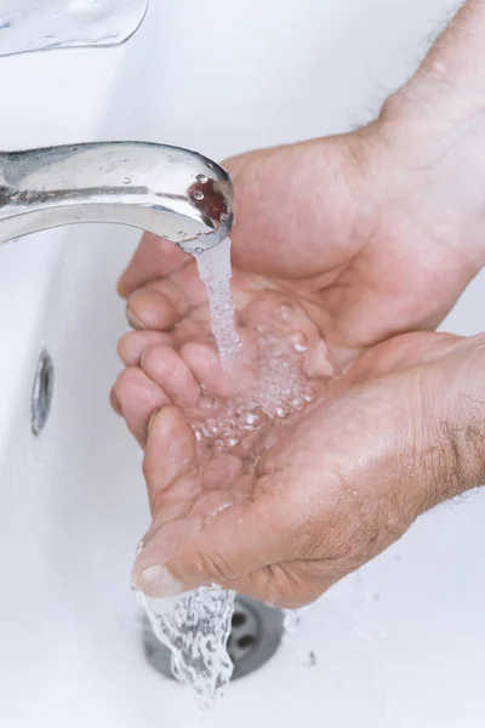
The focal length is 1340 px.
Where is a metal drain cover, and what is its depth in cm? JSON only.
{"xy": [240, 642], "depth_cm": 60.8}
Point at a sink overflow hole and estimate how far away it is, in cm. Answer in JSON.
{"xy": [41, 393], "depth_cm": 50.5}
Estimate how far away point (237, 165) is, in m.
0.624
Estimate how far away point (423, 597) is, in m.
0.606
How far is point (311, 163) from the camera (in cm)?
61.9
